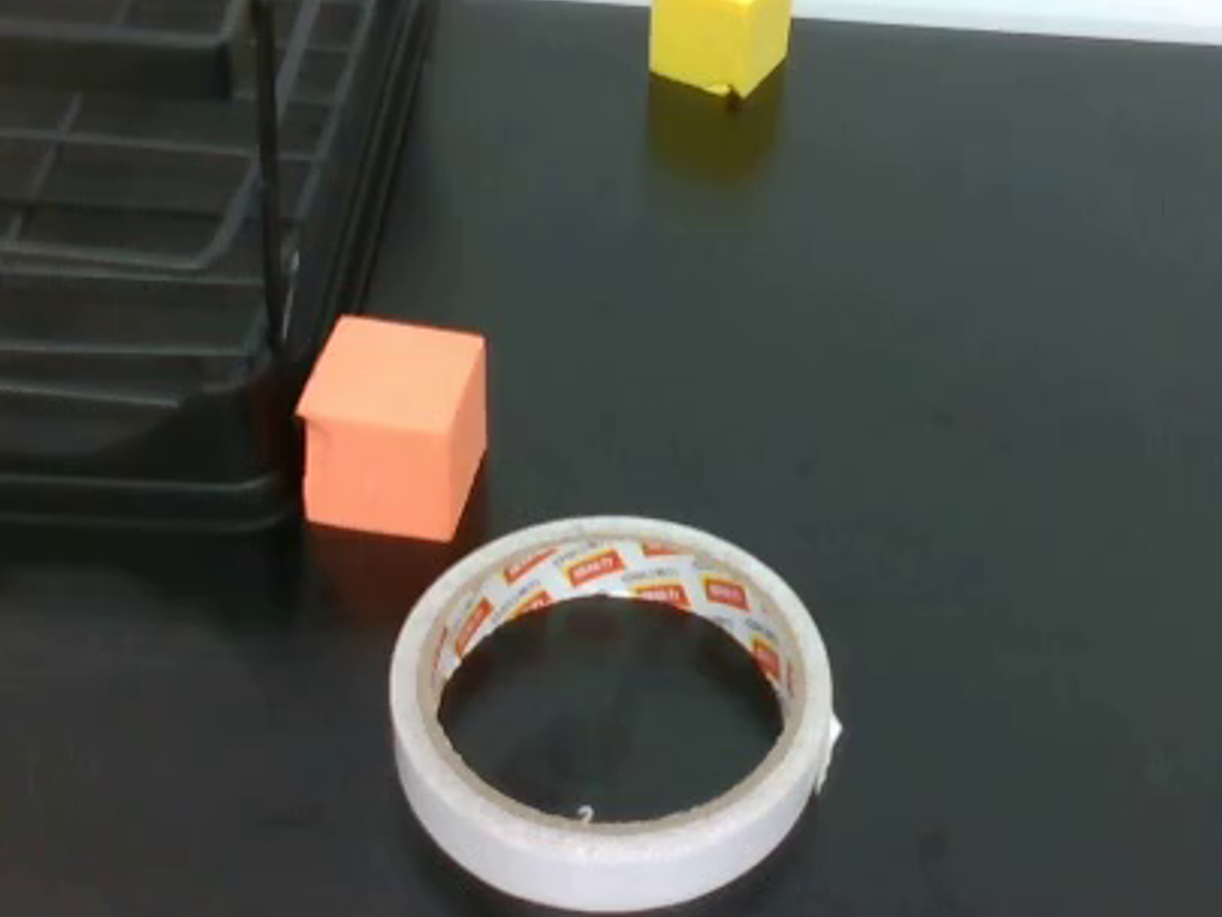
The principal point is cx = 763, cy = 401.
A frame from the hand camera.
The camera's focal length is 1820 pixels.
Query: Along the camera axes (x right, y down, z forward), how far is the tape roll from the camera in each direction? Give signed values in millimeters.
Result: (-43, 90, 363)
